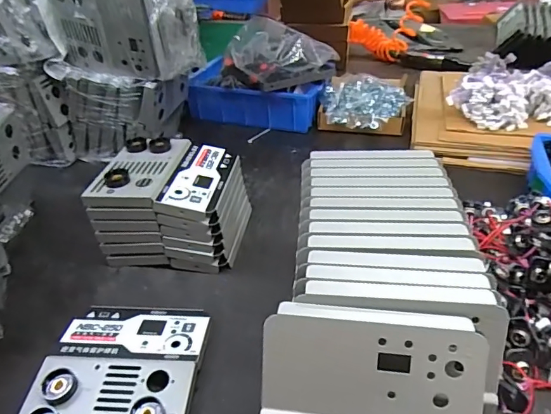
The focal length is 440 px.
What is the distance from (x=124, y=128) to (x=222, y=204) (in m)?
0.350

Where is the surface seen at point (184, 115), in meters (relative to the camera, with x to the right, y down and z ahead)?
(-0.206, -0.206, 1.001)

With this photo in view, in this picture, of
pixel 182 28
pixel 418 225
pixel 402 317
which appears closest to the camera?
pixel 402 317

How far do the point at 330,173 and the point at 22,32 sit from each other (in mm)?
596

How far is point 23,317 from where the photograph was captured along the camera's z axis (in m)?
0.545

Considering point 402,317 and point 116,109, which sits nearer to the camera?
point 402,317

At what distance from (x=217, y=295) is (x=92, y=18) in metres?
0.494

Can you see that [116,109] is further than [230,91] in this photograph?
No

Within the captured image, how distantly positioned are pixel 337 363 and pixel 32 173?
0.678 m

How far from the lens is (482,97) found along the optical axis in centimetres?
79.4

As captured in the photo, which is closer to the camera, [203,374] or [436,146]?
[203,374]

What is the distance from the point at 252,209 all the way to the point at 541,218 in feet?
1.298

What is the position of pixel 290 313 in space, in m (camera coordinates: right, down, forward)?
(0.011, 0.078, 0.328)

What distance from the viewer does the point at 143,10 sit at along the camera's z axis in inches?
26.82

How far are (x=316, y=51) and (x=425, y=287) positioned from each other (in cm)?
59.4

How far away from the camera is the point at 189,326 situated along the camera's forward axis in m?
0.499

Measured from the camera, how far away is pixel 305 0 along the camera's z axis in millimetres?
1133

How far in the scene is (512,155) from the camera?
76.5 centimetres

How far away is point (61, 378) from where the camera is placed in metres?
0.438

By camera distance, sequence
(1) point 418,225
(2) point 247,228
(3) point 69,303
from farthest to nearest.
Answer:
(2) point 247,228 > (3) point 69,303 > (1) point 418,225

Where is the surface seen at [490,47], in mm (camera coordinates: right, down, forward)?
(668, -496, 1355)

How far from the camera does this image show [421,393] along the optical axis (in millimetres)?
316

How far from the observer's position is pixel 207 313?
518mm
